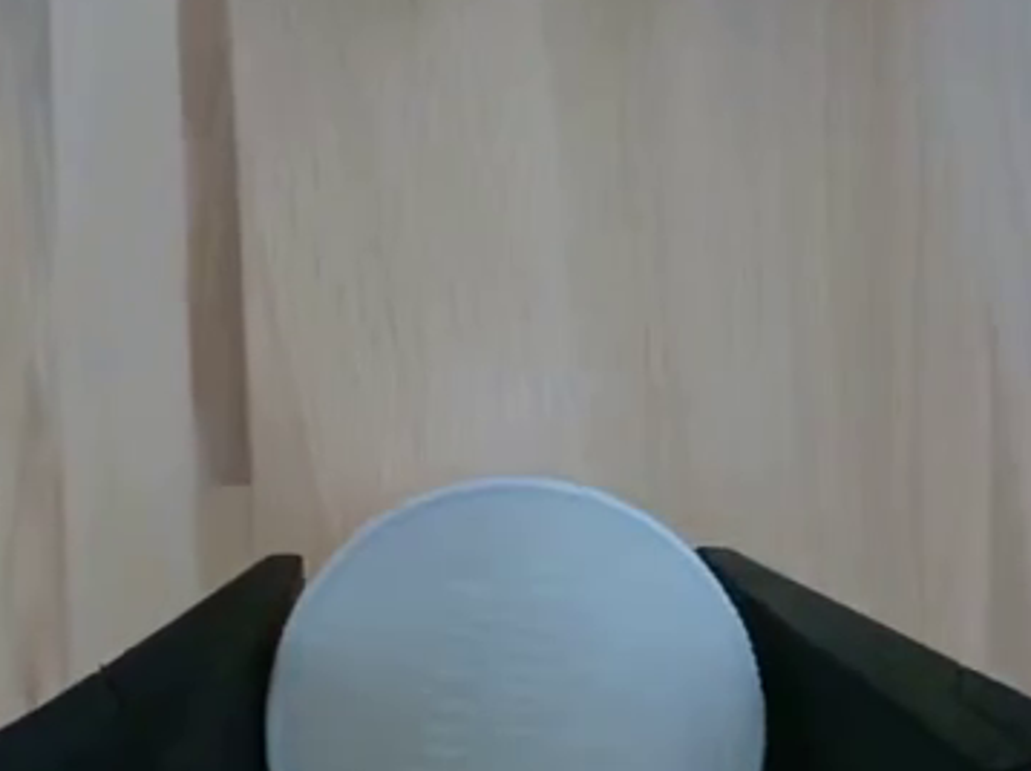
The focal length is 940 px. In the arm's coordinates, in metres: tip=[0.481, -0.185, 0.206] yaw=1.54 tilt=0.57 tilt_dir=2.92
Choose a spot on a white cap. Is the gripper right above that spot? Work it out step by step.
White cap: pixel (329, 706)
Spot straight below the gripper: (499, 593)
Offset right in the image ≈ -0.020 m
Offset up in the image ≈ -0.011 m
Image right, in the arm's axes = (cos(yaw), sin(yaw)) = (cos(1.54), sin(1.54)) = (0.031, 1.000)
Image up, in the arm's axes = (-sin(yaw), cos(yaw)) = (-1.000, 0.031)
Move = offset right × image right + offset up × image up = -0.020 × (0.031, 1.000) + (-0.011) × (-1.000, 0.031) = (0.010, -0.020) m
Goal = tip + move = (0.481, -0.185) + (0.010, -0.020) = (0.491, -0.205) m
Length of the move = √(0.010² + (-0.020)²) = 0.022 m
Lined up (within 0.02 m)? 0.022 ≥ 0.02, so no
